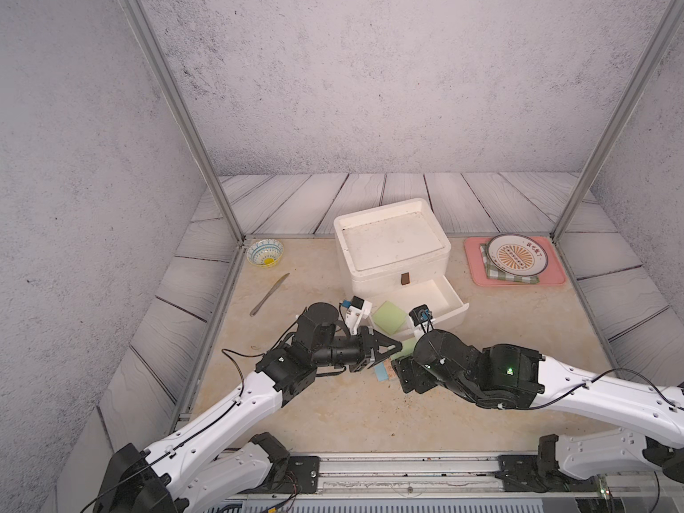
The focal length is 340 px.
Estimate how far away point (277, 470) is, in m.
0.647
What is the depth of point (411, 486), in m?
0.733
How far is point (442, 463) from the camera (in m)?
0.761
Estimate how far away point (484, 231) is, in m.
1.271
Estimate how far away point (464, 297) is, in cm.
106.9
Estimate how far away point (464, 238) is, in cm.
123.1
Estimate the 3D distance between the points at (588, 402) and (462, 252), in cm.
78.8
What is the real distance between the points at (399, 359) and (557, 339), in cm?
60.4
